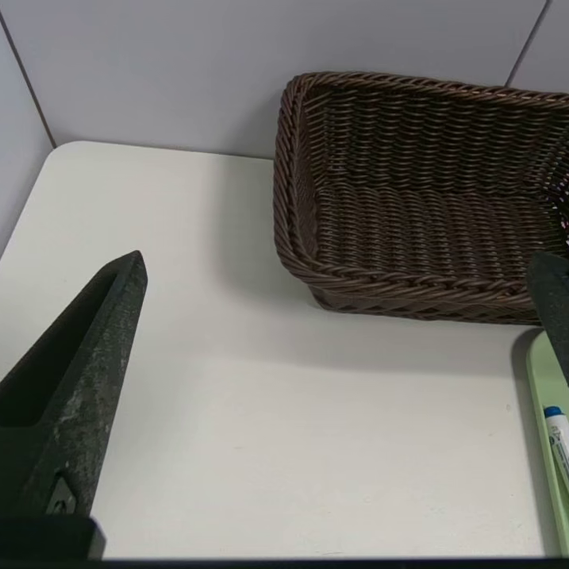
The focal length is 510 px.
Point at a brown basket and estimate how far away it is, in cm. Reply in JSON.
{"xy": [444, 177], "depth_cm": 47.0}
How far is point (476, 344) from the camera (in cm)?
40.8
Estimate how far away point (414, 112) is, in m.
0.423
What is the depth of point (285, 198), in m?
0.341
